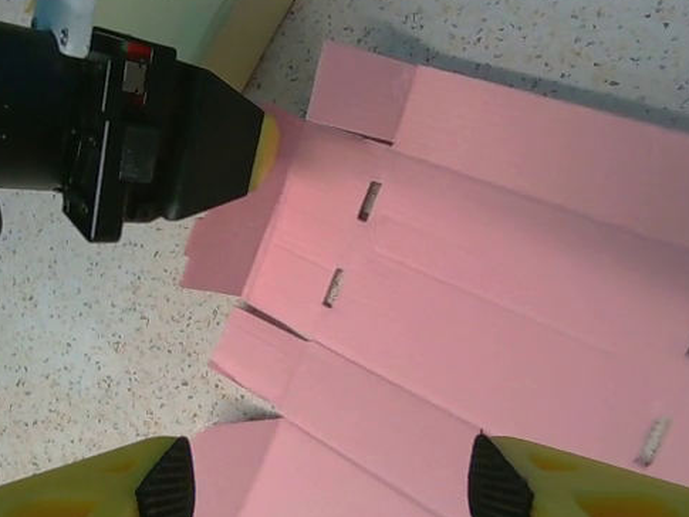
The distance between the lens and point 176,93 is 201 mm.
The camera depth at point 245,4 is 281 mm.
The vector from point 384,229 to point 634,121 has a length of 116 mm.
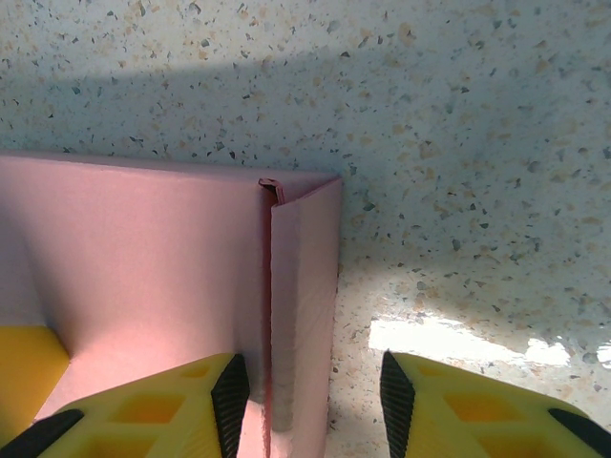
The distance between the lens and point 467,44 is 89 mm.
The camera depth at point 370,148 is 105 mm.
The vector from point 370,148 to point 337,387 has a length of 83 mm.
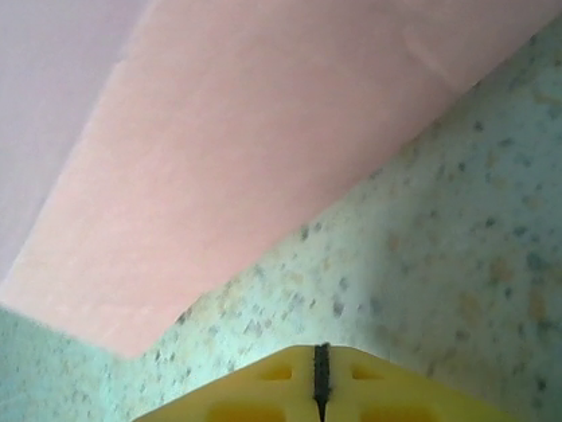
The distance between the lens and point 215,370 is 145 mm.
The camera depth at point 428,214 is 86 mm.
The vector from point 381,97 to point 39,374 has a length of 250 mm.
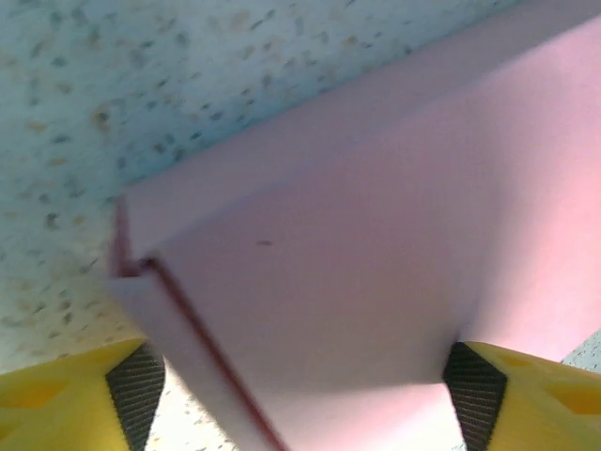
The distance between the lens and point 197,345 is 63 mm.
The camera depth at point 345,232 is 67 mm.
The vector from point 67,109 to point 504,413 has a length of 105 mm.
